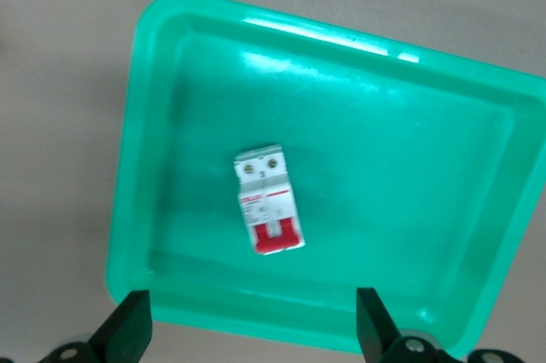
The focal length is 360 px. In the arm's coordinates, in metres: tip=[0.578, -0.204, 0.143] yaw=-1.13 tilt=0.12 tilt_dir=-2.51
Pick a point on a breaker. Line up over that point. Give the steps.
Breaker: pixel (268, 200)
Spot straight below the gripper: (257, 217)
Offset right in the picture ≈ 0.009 m
Offset up in the picture ≈ 0.011 m
Picture right, in the arm's axes = (cos(yaw), sin(yaw)) = (cos(-1.13), sin(-1.13)) = (0.427, -0.904)
Picture up, in the arm's axes = (-sin(yaw), cos(yaw)) = (0.904, 0.427)
Move = offset right × picture right + offset up × picture up = 0.009 × (0.427, -0.904) + 0.011 × (0.904, 0.427) = (0.014, -0.003) m
New position = tip + move = (0.578, -0.204) + (0.014, -0.003) = (0.592, -0.207) m
Distance to move = √(0.014² + (-0.003)²) = 0.014 m
Lined up already (within 0.02 m)? 0.014 < 0.02, so yes
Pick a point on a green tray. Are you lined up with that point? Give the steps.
Green tray: pixel (144, 248)
Spot straight below the gripper: (257, 217)
Offset right in the picture ≈ -0.102 m
Offset up in the picture ≈ -0.050 m
Picture right, in the arm's axes = (cos(yaw), sin(yaw)) = (cos(-1.13), sin(-1.13)) = (0.427, -0.904)
Picture up, in the arm's axes = (-sin(yaw), cos(yaw)) = (0.904, 0.427)
Move = offset right × picture right + offset up × picture up = -0.102 × (0.427, -0.904) + (-0.050) × (0.904, 0.427) = (-0.089, 0.071) m
New position = tip + move = (0.578, -0.204) + (-0.089, 0.071) = (0.489, -0.133) m
Distance to move = √((-0.089)² + 0.071²) = 0.114 m
Lined up (within 0.02 m)? 0.114 ≥ 0.02, so no
